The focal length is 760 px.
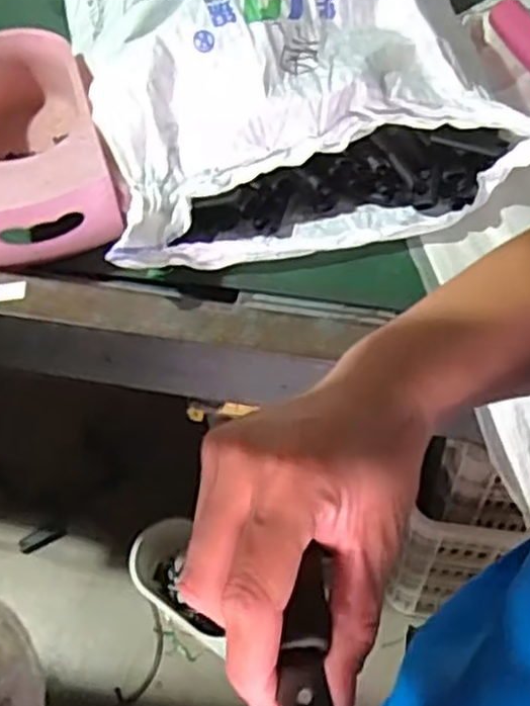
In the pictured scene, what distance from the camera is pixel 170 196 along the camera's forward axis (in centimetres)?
73.2

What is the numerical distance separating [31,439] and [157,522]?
0.444 meters

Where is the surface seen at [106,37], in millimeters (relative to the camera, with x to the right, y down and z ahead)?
(-180, -358, 828)

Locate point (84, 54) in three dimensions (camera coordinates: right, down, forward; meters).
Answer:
(-0.219, -0.361, 0.883)

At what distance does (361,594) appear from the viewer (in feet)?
0.895

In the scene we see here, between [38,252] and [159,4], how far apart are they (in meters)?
0.328

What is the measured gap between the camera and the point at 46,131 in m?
0.896

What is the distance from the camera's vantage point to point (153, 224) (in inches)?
26.83

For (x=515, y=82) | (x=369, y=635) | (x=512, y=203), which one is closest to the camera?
(x=369, y=635)

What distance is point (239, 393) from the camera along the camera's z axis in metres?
0.729

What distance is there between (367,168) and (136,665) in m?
0.999

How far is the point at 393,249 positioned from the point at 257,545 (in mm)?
541

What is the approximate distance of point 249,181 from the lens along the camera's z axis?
0.746 meters

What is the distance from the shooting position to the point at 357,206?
79.1 centimetres

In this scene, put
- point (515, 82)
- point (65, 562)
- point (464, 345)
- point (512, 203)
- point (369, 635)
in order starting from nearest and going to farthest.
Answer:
point (369, 635)
point (464, 345)
point (512, 203)
point (515, 82)
point (65, 562)

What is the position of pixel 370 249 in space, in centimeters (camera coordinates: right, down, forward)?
(10.5, -10.3, 74.6)

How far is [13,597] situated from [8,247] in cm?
92.5

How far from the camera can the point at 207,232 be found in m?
0.747

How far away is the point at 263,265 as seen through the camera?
2.451 ft

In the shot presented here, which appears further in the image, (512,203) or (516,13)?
(516,13)

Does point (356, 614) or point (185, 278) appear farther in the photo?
point (185, 278)

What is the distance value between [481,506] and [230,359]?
56.4 centimetres

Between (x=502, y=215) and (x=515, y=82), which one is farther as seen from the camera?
(x=515, y=82)
